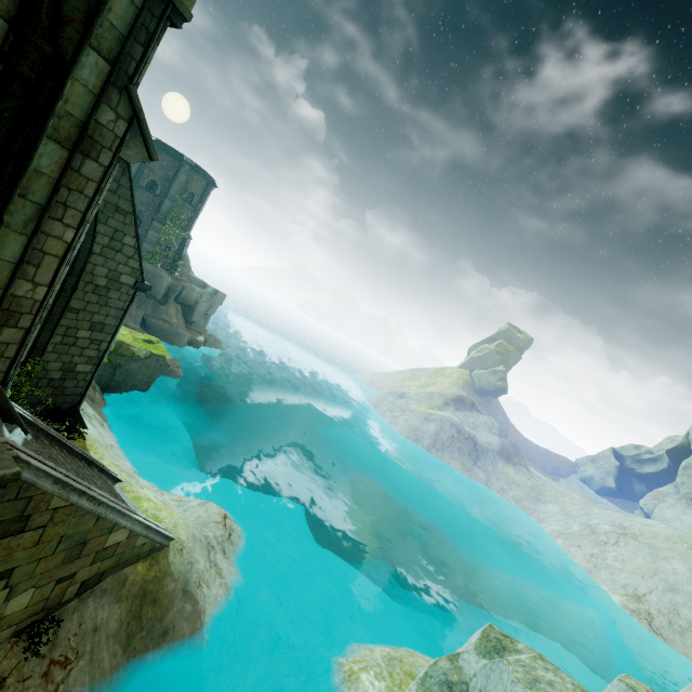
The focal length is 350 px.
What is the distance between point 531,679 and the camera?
21.3 feet

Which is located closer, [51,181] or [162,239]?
[51,181]

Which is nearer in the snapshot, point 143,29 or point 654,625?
point 143,29

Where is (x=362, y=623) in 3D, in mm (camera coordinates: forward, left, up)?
(12523, -607, -10038)

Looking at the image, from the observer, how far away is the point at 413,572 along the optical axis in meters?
25.6

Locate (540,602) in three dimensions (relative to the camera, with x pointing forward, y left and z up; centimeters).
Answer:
(2669, -1497, -1981)

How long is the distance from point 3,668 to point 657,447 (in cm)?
8259

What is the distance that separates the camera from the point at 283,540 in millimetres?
14531

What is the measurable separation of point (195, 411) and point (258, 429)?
561 inches

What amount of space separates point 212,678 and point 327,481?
26766mm

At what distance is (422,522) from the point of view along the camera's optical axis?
108ft

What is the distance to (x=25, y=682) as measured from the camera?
627 centimetres

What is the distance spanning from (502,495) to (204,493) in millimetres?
37332

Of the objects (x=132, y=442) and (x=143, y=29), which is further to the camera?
(x=132, y=442)

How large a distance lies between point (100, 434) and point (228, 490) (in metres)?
5.83

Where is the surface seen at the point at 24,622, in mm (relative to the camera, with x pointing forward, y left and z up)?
(6402, 5952, -5112)

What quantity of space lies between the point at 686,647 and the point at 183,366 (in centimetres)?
4452

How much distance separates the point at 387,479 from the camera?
3725cm

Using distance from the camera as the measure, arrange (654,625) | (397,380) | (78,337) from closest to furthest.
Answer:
(78,337) → (654,625) → (397,380)

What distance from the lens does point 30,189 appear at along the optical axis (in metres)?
5.29

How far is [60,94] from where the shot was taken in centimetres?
504

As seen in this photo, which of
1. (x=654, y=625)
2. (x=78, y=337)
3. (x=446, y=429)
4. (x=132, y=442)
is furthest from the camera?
(x=446, y=429)

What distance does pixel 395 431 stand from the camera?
145ft
